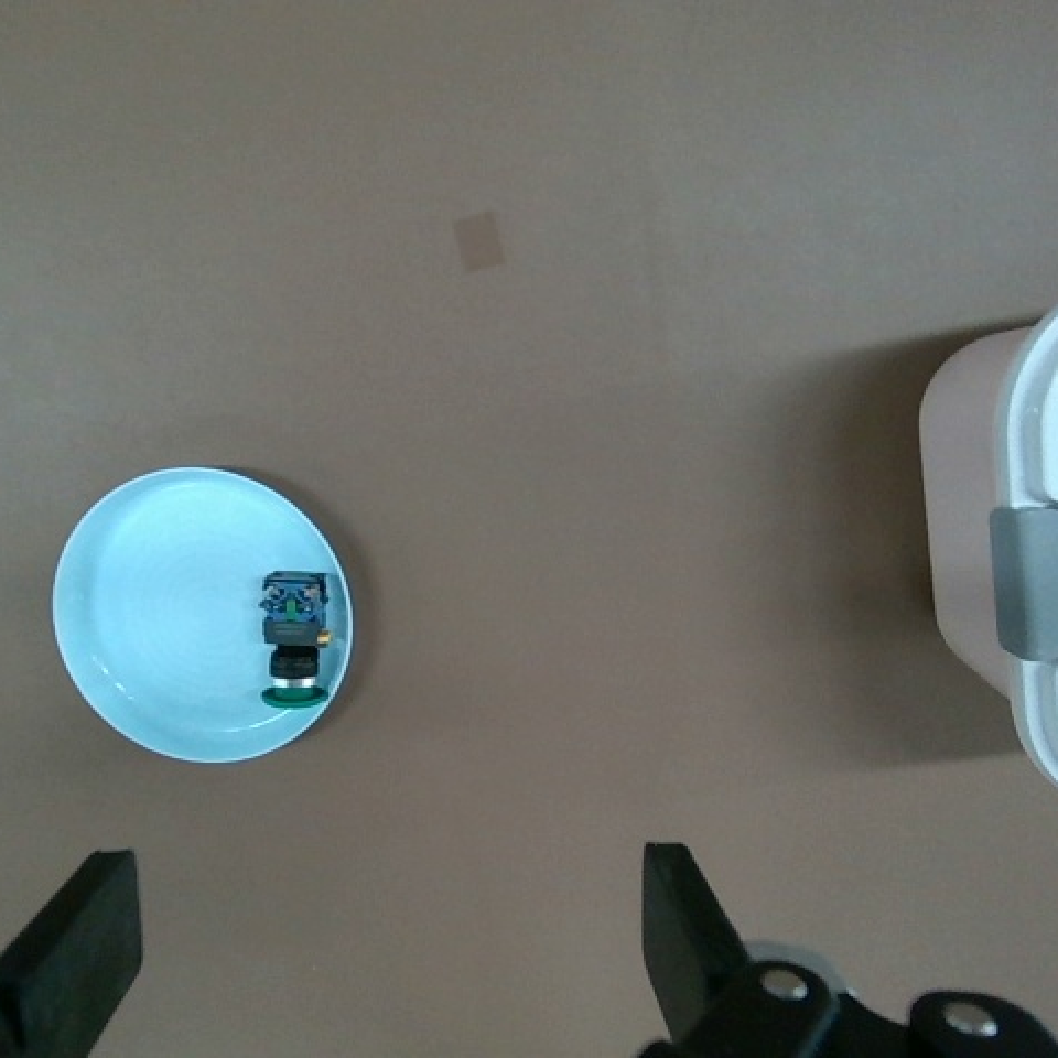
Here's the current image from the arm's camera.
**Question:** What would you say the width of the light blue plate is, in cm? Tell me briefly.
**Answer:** Looks like 18.1 cm.

